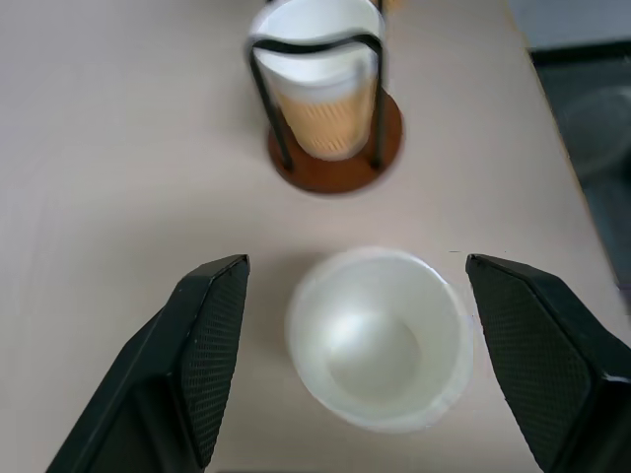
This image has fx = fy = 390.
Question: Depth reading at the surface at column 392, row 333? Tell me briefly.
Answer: I'd estimate 0.231 m.

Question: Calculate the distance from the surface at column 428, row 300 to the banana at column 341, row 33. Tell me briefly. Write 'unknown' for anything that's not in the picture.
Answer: unknown

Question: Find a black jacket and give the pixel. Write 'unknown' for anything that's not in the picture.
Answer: unknown

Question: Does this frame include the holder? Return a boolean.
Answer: true

